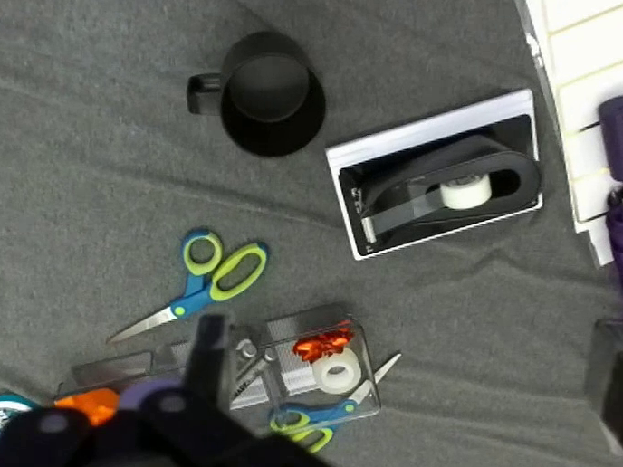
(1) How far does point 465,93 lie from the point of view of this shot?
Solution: Somewhere near 63.5cm.
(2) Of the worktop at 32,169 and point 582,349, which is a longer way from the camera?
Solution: Point 582,349 sits farther back.
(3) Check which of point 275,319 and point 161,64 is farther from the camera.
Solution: Point 275,319 is farther.
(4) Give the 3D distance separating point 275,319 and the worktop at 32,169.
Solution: Straight line: 29.3cm.
